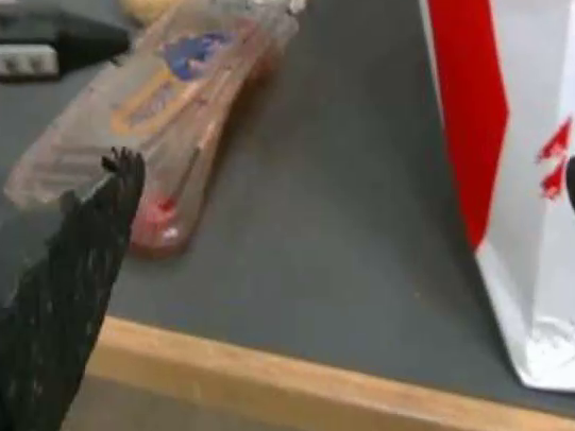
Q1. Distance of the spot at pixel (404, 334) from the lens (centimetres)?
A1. Somewhere near 23.9 centimetres.

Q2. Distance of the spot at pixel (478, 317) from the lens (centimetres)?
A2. Somewhere near 23.7 centimetres.

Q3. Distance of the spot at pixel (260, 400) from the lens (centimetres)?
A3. Somewhere near 24.1 centimetres.

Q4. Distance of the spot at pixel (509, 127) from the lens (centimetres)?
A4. Somewhere near 18.5 centimetres.

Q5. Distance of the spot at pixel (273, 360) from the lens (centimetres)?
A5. Somewhere near 24.3 centimetres.

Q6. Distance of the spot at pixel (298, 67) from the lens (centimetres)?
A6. Somewhere near 40.1 centimetres.

